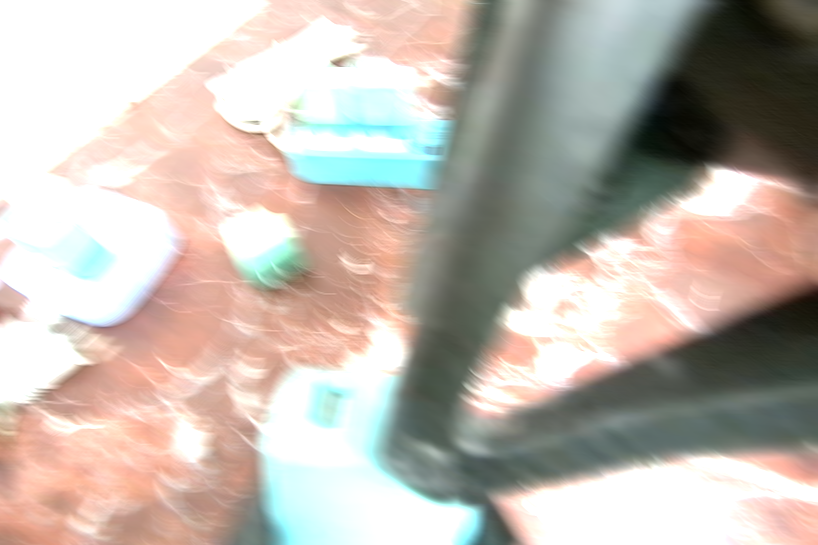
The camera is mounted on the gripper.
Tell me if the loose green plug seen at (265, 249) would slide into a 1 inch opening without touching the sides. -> Nope.
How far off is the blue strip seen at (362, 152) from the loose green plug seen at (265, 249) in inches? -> 4.4 inches.
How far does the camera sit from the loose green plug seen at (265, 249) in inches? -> 10.5 inches.
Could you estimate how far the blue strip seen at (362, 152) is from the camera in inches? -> 11.9 inches.
